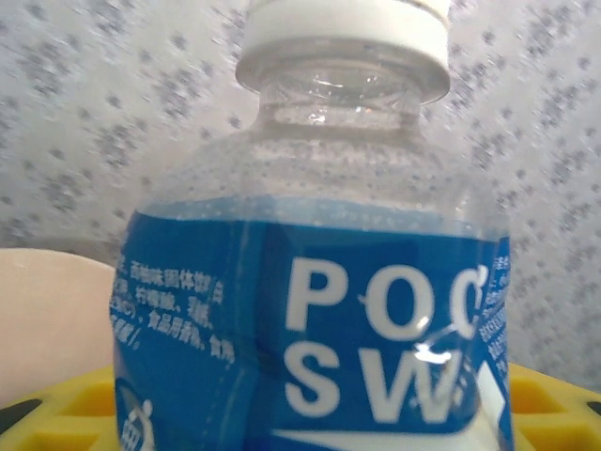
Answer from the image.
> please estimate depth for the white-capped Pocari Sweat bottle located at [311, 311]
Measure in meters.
0.050
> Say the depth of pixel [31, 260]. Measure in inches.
12.4
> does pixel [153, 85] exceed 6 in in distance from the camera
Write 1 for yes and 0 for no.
1
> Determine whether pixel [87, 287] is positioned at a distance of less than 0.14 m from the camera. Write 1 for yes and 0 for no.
0
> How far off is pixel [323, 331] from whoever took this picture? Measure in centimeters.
5.0
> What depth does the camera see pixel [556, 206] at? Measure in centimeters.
48.4
